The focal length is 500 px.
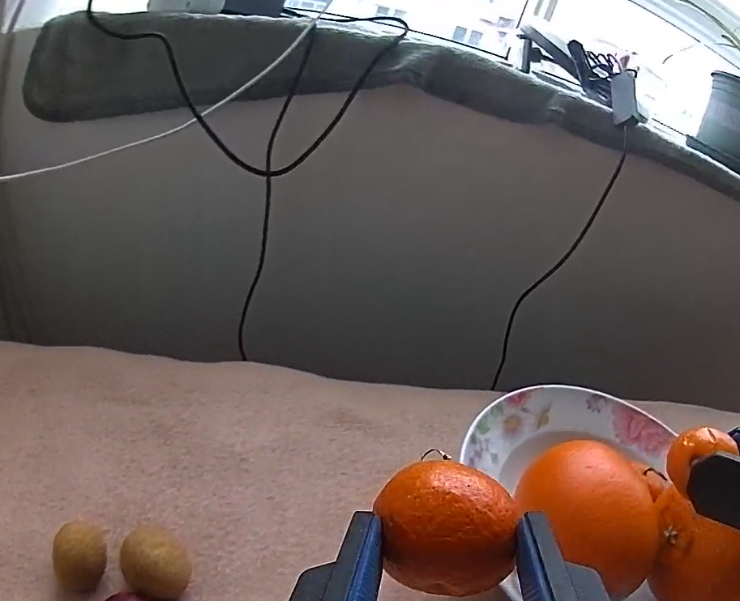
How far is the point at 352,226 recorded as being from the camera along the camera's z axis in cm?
39.4

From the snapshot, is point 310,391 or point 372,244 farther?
point 372,244

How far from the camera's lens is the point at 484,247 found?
0.41m

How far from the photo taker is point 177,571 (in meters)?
0.16

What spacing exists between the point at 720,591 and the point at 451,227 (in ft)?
1.07

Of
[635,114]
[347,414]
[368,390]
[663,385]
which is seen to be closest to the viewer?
[347,414]

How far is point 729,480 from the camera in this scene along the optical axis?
0.10 metres

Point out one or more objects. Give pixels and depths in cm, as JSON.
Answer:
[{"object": "pink cloth", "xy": [53, 443], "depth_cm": 20.9}, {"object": "floral bowl", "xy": [507, 417], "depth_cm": 25.3}, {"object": "orange tangerine", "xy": [446, 524], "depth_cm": 10.4}]

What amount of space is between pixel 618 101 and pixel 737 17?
111.2cm

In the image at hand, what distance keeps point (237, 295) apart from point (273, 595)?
279 millimetres

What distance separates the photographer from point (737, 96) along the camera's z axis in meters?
0.43

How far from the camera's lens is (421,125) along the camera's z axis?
1.180 feet

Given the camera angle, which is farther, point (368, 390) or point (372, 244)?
point (372, 244)

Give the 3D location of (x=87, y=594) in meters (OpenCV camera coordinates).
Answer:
(-0.121, 0.109, 0.153)

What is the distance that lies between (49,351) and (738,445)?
348mm

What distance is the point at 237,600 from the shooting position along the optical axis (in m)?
0.17

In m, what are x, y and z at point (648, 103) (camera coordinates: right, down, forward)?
(0.669, -0.541, 1.062)

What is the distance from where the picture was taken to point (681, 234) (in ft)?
1.39
